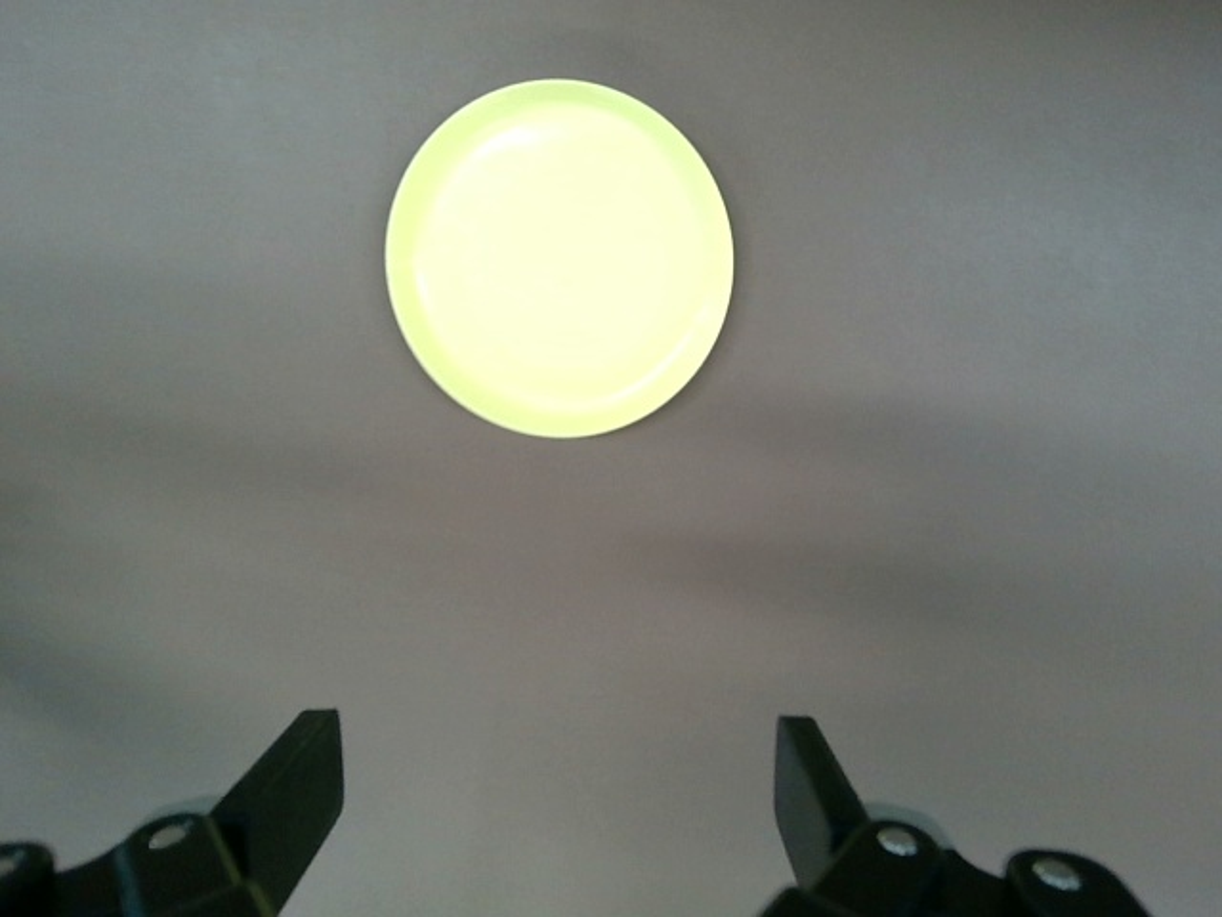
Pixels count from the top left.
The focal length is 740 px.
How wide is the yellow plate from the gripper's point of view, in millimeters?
185
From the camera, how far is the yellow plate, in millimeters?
403
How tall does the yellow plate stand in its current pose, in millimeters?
17
